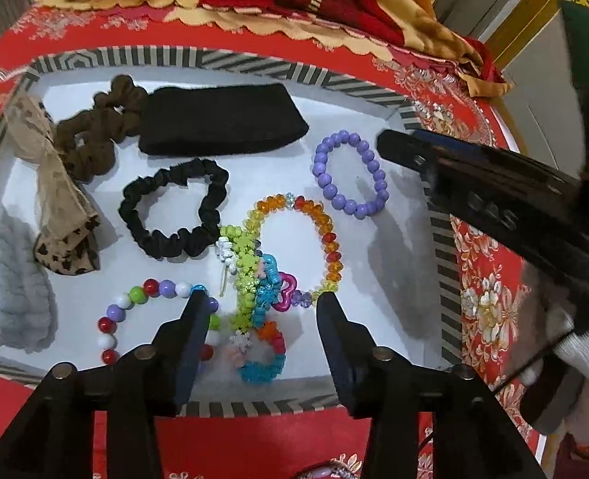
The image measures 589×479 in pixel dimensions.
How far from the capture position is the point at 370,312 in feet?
0.618

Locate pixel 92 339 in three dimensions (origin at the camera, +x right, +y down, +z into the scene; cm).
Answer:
(-11.4, 5.9, 12.8)

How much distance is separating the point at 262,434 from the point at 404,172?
0.746 feet

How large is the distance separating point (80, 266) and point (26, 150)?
8.5 cm

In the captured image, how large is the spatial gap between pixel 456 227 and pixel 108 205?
28.9 centimetres

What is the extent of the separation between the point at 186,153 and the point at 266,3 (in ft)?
0.797

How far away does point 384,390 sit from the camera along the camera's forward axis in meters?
0.067

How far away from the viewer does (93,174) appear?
0.485 ft

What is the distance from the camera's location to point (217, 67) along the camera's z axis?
0.186 metres

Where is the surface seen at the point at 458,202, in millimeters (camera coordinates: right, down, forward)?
(62, -13, 95)

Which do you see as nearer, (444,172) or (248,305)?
(444,172)

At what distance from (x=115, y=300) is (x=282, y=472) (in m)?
0.149

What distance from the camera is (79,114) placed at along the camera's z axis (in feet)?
0.461

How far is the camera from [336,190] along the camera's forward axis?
199 millimetres

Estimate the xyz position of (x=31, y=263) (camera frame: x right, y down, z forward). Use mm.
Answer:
(-149, 16, 113)

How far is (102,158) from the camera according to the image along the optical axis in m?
0.147

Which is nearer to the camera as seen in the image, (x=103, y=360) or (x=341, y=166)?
(x=103, y=360)

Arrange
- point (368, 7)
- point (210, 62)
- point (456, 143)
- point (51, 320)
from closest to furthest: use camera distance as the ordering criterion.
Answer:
point (51, 320) → point (456, 143) → point (210, 62) → point (368, 7)

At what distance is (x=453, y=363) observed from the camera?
164 mm

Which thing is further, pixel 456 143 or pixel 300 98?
pixel 300 98

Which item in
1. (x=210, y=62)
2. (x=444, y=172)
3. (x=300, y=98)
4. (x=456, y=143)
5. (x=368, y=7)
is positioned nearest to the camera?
(x=444, y=172)

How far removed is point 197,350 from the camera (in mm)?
93

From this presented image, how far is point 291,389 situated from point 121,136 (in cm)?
19.5
